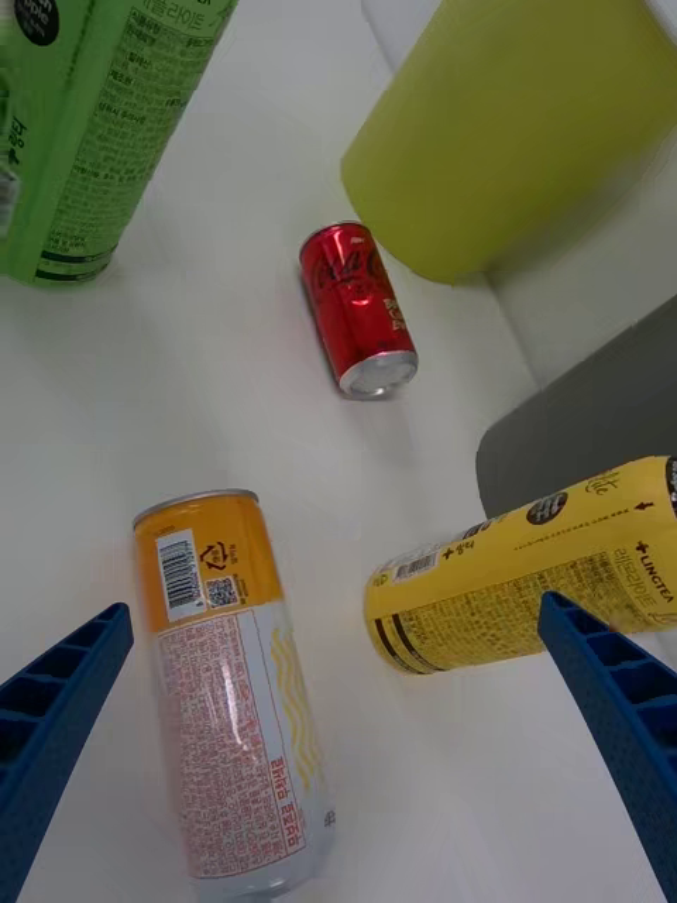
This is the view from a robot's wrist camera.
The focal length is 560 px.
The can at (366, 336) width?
2.0 inches.

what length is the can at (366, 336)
4.4 inches.

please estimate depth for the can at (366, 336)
13.0 inches.

